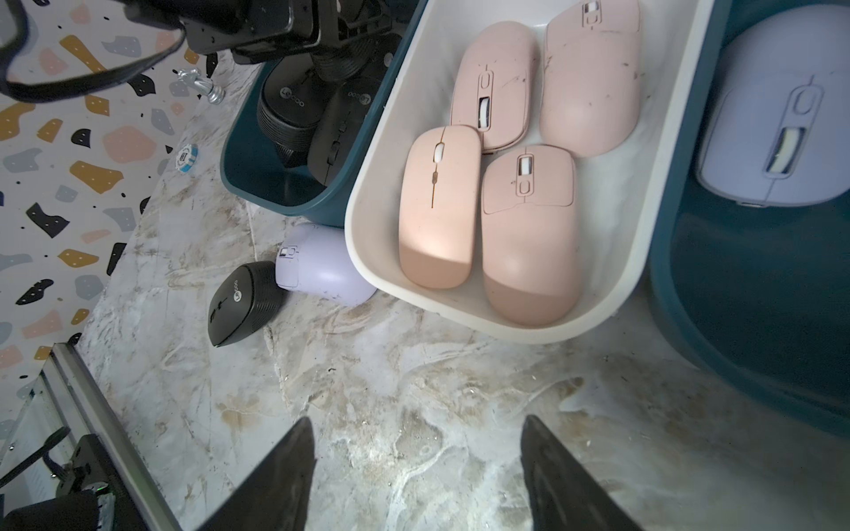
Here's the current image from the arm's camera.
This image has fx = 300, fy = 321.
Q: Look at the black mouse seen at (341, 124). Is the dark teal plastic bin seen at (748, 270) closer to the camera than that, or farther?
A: closer
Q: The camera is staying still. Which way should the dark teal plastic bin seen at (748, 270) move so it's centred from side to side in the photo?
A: left
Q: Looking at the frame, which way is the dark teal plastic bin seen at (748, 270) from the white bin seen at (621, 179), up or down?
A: down
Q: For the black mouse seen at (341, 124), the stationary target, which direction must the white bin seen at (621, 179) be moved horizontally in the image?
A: left
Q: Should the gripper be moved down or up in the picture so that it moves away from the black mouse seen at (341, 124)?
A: down
